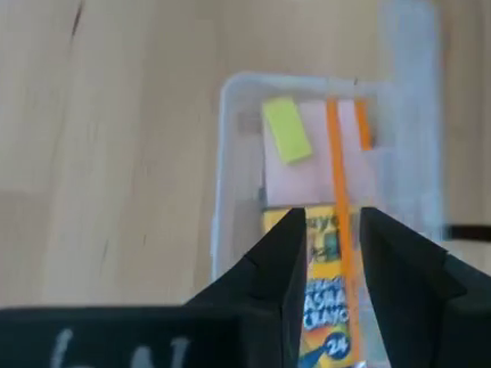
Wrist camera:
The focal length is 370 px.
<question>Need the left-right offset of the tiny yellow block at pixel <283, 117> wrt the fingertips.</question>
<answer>Left by 0.024 m</answer>
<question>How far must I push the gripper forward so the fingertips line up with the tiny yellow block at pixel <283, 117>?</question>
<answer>About 0.164 m</answer>
